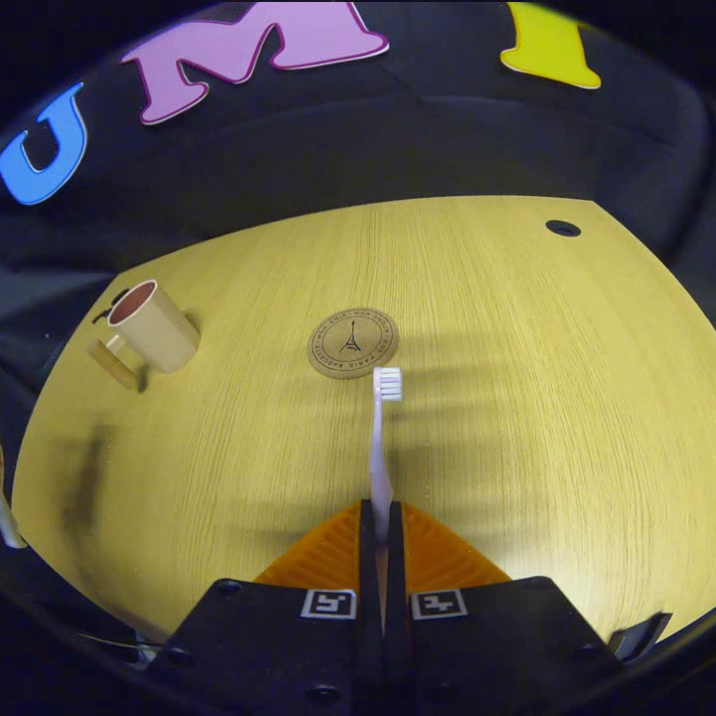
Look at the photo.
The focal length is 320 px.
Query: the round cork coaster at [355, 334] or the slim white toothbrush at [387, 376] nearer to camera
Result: the slim white toothbrush
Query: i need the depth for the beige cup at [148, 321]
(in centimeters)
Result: 28.2 centimeters
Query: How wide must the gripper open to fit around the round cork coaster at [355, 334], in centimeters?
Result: 8.9 centimeters
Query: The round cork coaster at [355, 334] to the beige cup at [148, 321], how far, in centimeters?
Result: 22.7 centimeters
